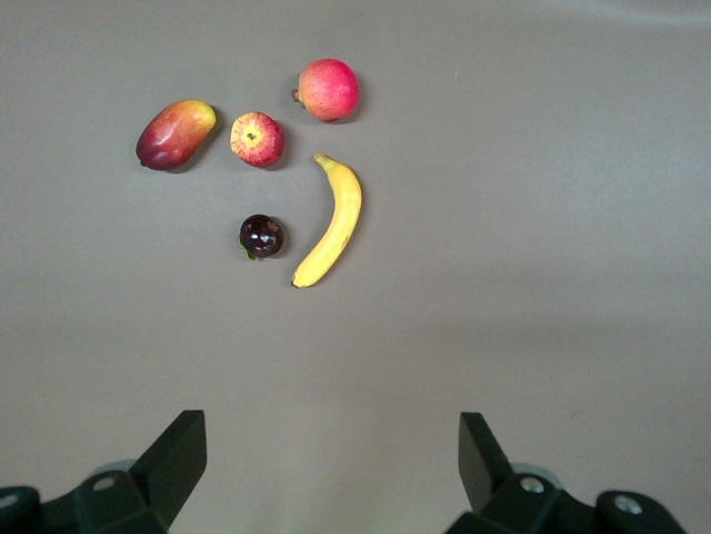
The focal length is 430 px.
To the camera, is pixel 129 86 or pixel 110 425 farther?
pixel 110 425

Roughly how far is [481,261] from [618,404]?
0.301 meters

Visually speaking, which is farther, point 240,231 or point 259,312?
point 259,312

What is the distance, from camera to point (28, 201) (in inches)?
25.36

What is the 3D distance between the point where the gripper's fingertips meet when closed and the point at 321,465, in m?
0.569

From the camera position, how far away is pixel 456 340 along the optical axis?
0.641 m

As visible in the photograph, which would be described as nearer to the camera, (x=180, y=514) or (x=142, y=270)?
(x=142, y=270)

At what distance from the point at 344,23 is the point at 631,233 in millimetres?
500

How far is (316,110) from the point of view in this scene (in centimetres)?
55.9

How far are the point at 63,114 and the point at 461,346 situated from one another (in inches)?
26.71

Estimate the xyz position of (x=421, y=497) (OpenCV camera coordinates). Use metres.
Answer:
(0.099, 0.356, 0.675)

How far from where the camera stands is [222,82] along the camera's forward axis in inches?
24.04

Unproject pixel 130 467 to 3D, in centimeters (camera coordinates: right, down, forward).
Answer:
(-6.1, 5.2, 11.4)

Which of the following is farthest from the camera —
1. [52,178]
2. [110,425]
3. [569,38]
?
[110,425]

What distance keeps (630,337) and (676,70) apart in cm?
37.5

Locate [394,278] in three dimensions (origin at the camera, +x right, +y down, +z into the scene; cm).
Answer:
(5.3, 1.0, 63.4)

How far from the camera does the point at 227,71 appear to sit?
0.609 metres

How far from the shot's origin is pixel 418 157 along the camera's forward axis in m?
0.612

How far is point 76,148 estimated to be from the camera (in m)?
0.631

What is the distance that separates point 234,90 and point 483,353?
1.727 ft

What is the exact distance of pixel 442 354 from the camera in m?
0.645

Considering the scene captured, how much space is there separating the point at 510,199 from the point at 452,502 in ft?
1.556

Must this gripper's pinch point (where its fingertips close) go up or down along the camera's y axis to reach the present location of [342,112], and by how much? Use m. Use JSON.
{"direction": "up", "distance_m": 0.271}

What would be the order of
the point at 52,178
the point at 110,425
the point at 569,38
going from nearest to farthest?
1. the point at 569,38
2. the point at 52,178
3. the point at 110,425

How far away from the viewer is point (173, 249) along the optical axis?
64.4 cm

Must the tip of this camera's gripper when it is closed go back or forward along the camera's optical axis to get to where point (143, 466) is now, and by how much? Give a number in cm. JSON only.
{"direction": "back", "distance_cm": 4.9}

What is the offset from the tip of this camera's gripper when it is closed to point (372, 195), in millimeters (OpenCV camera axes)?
(30, -172, 457)
